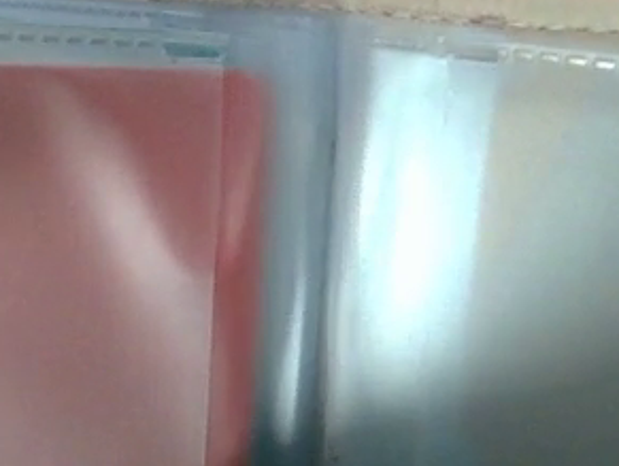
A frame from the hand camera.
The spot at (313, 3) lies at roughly 0.082m from the camera.
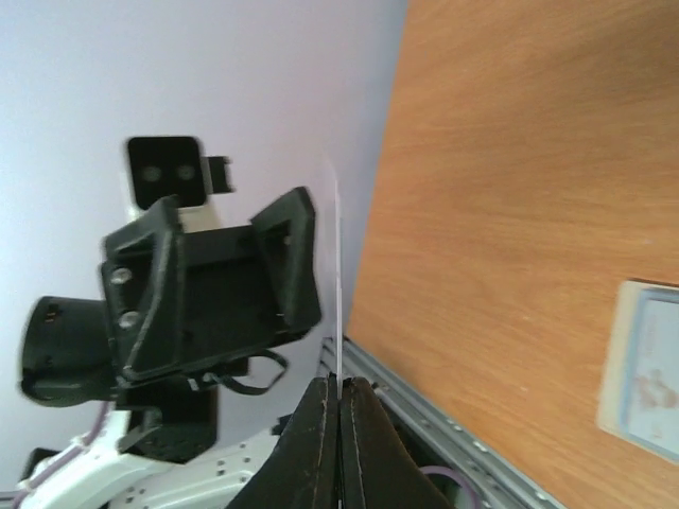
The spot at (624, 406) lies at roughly 0.270m from the camera.
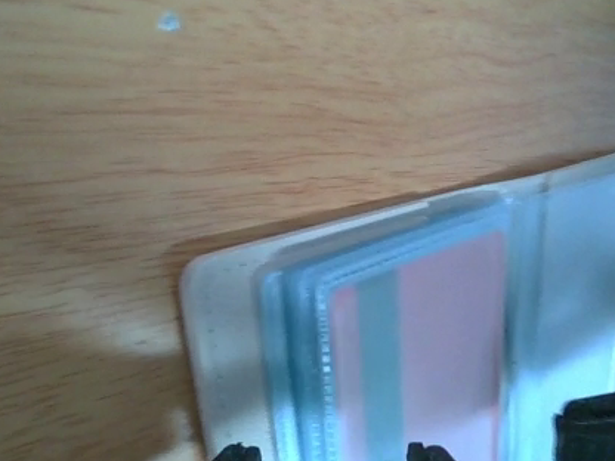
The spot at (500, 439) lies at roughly 0.155m from the camera.
